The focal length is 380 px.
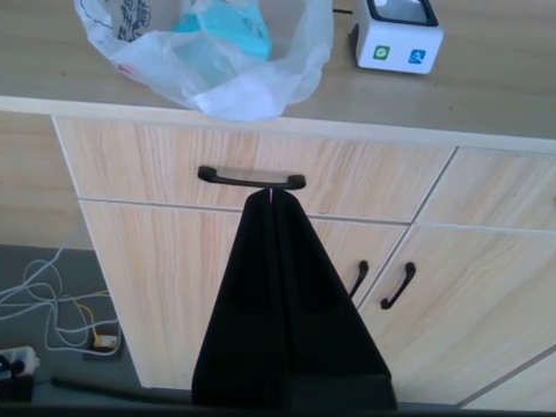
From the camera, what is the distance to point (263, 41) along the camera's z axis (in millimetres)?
387

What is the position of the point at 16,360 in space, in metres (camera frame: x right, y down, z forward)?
(-0.771, 0.451, 1.060)

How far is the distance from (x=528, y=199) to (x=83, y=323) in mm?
1226

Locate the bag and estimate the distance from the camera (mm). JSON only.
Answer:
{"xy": [210, 58], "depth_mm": 318}

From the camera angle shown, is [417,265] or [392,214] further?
[417,265]

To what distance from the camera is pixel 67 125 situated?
412 mm

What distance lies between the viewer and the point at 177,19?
0.440m

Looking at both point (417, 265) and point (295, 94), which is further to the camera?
point (417, 265)

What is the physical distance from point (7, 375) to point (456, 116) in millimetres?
1281

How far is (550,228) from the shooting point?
20.12 inches

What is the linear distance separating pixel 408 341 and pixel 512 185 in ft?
1.419

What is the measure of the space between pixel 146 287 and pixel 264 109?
420mm

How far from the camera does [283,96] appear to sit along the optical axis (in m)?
0.319

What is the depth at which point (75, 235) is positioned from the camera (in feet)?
4.259

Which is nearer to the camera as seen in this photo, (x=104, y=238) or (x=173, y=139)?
(x=173, y=139)

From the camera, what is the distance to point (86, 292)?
1.249 metres

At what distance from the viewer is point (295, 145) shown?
0.431 meters

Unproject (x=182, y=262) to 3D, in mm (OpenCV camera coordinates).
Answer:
(-142, 81, 560)
